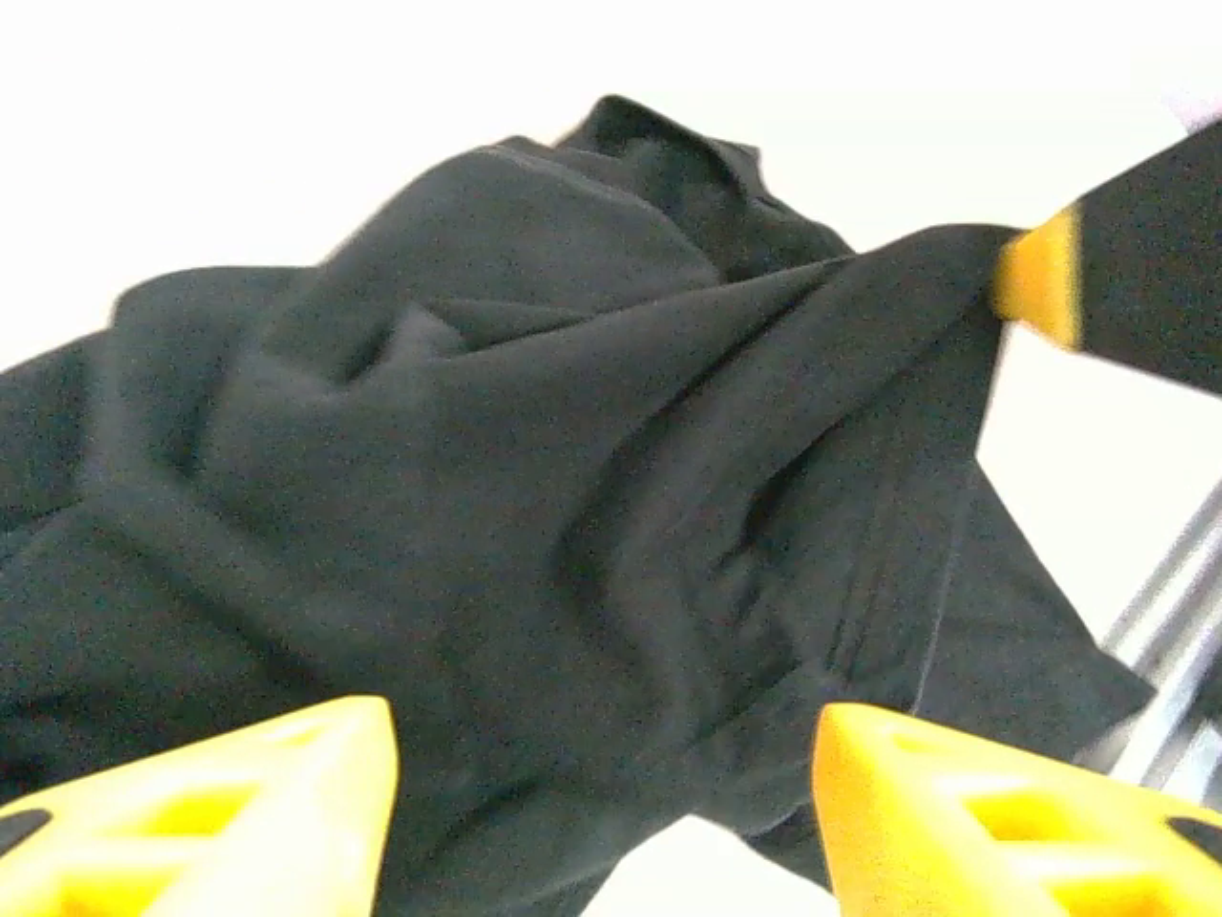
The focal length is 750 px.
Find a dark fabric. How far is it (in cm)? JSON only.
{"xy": [573, 438], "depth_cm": 19.6}
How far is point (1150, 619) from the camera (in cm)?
28.6
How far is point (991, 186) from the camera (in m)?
0.388
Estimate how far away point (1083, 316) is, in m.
0.171
